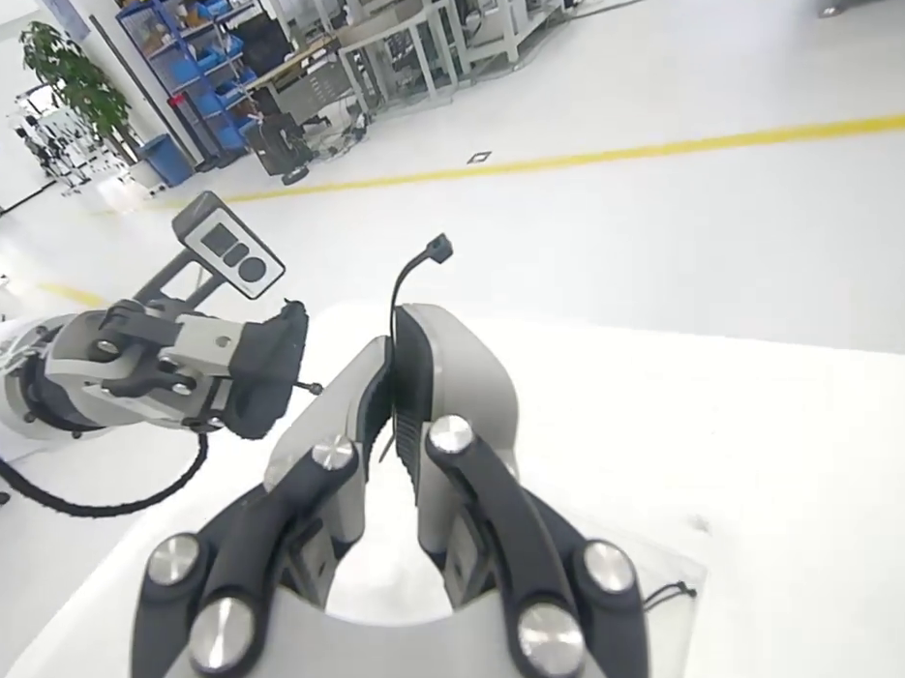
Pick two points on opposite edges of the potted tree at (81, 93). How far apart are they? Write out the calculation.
True size ~ 51.8 cm
Edges: (68, 106), (103, 72)
Apparent size = sqrt((103 - 68)**2 + (106 - 72)**2) = 49 px
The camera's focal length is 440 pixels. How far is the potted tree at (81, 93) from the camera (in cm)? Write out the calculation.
Distance = focal length * true size / apparent size = 440 * 51.8 / 49 = 465.1 cm
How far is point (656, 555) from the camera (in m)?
0.295
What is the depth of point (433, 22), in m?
3.363
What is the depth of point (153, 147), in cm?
480.5
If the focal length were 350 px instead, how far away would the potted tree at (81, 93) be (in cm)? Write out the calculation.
Distance = focal length * true size / apparent size = 350 * 51.8 / 49 = 370.0 cm
